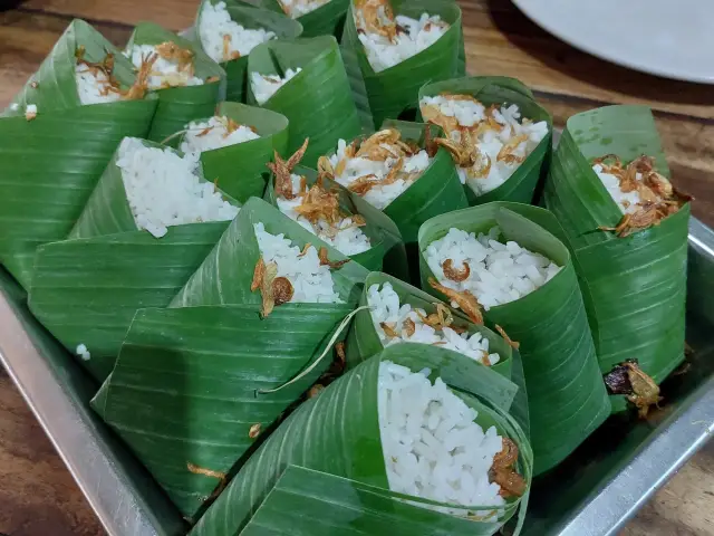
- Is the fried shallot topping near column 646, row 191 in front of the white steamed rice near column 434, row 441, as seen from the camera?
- no
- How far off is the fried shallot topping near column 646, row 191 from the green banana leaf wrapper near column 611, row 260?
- About 0.042 m apart.
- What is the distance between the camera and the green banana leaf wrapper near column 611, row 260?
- Somewhere near 0.417 m.
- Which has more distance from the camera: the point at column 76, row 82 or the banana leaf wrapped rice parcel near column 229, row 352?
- The more distant is the point at column 76, row 82.
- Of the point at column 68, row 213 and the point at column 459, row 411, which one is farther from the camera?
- The farther one is the point at column 68, row 213.
